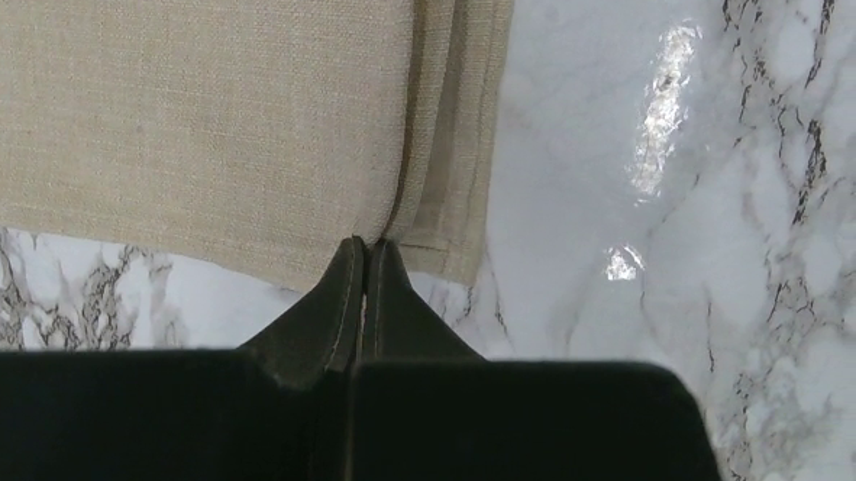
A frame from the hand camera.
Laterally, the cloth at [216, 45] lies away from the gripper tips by 5 centimetres to the left.
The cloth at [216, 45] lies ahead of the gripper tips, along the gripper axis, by 6 centimetres.
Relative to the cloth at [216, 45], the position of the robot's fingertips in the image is lower.
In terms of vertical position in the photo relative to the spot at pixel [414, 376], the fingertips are further up.
